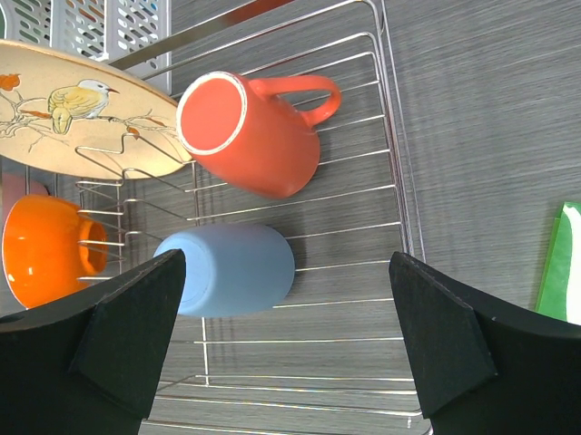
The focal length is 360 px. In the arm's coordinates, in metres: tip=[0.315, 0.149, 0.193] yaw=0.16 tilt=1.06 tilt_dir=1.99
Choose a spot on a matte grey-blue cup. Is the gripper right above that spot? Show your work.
Matte grey-blue cup: at (235, 266)
Spot straight below the gripper: (371, 263)
Offset right in the picture ≈ -0.063 m
Offset up in the picture ≈ -0.004 m
Picture right, in the arm's axes = (cos(yaw), sin(yaw)) = (cos(0.16), sin(0.16)) = (0.987, 0.159)
Picture up, in the arm's axes = (-sin(yaw), cos(yaw)) = (-0.159, 0.987)
Move = offset right * picture right + offset up * picture up = -0.063 * (0.987, 0.159) + (-0.004) * (-0.159, 0.987) = (-0.062, -0.014) m
New position = tip + move = (0.315, 0.149) + (-0.062, -0.014) = (0.253, 0.135) m
Distance to move = sqrt((-0.062)^2 + (-0.014)^2) = 0.064 m
Lined up (within 0.02 m)? 0.064 >= 0.02, so no
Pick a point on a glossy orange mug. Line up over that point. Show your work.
Glossy orange mug: at (254, 135)
Spot straight below the gripper: (371, 263)
Offset right in the picture ≈ -0.048 m
Offset up in the picture ≈ 0.080 m
Picture right, in the arm's axes = (cos(yaw), sin(yaw)) = (cos(0.16), sin(0.16)) = (0.987, 0.159)
Picture up, in the arm's axes = (-sin(yaw), cos(yaw)) = (-0.159, 0.987)
Move = offset right * picture right + offset up * picture up = -0.048 * (0.987, 0.159) + 0.080 * (-0.159, 0.987) = (-0.060, 0.071) m
New position = tip + move = (0.315, 0.149) + (-0.060, 0.071) = (0.255, 0.220) m
Distance to move = sqrt((-0.060)^2 + 0.071^2) = 0.093 m
Lined up before the move (within 0.02 m)? 0.093 >= 0.02, so no
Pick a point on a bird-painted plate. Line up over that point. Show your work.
Bird-painted plate: at (72, 109)
Spot straight below the gripper: (371, 263)
Offset right in the picture ≈ -0.203 m
Offset up in the picture ≈ 0.117 m
Picture right, in the arm's axes = (cos(yaw), sin(yaw)) = (cos(0.16), sin(0.16)) = (0.987, 0.159)
Picture up, in the arm's axes = (-sin(yaw), cos(yaw)) = (-0.159, 0.987)
Move = offset right * picture right + offset up * picture up = -0.203 * (0.987, 0.159) + 0.117 * (-0.159, 0.987) = (-0.219, 0.083) m
New position = tip + move = (0.315, 0.149) + (-0.219, 0.083) = (0.096, 0.232) m
Distance to move = sqrt((-0.219)^2 + 0.083^2) = 0.234 m
Lined up before the move (within 0.02 m)? 0.234 >= 0.02, so no
